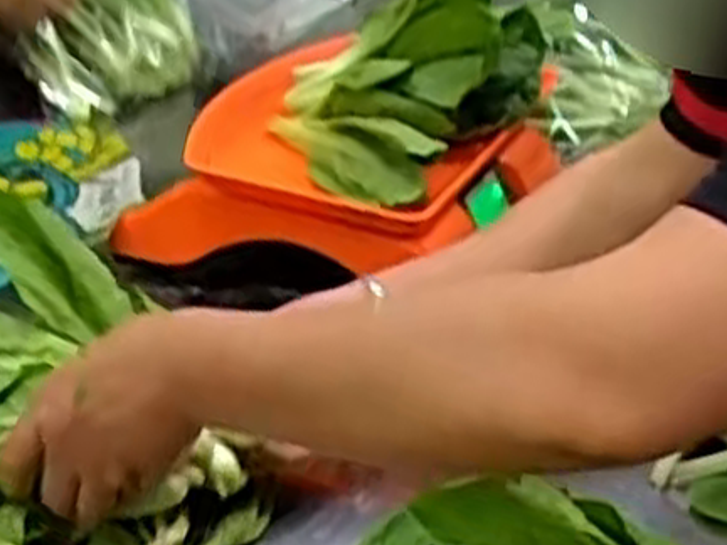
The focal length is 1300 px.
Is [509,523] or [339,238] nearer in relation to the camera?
[509,523]

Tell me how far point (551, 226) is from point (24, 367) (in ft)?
1.221

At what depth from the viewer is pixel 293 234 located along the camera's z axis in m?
0.932

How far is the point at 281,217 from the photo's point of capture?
92.1cm

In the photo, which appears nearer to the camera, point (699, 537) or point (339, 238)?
point (699, 537)

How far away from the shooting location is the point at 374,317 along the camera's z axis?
21.74 inches

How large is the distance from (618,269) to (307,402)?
0.163m

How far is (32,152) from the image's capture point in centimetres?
121.8

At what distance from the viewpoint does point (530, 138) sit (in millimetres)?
1001

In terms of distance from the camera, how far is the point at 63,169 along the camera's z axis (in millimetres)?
1189

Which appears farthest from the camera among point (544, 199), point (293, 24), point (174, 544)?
point (293, 24)

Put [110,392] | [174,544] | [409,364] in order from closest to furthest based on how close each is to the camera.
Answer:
1. [409,364]
2. [110,392]
3. [174,544]

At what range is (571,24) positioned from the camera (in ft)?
4.262

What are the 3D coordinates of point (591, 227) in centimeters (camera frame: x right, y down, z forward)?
(15.6, -3.1, 88.9)

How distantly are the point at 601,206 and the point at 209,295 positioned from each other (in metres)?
0.322

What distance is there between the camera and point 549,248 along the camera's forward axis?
2.983 ft

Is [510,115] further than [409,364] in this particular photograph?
Yes

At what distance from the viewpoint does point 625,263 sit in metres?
0.500

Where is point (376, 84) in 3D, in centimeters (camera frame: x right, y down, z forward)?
(0.9, -13.0, 90.7)

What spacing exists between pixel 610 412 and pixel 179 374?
0.717ft

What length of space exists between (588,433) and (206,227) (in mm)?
506

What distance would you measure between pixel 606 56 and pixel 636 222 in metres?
0.460

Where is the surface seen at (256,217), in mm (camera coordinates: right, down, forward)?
(-76, -39, 935)
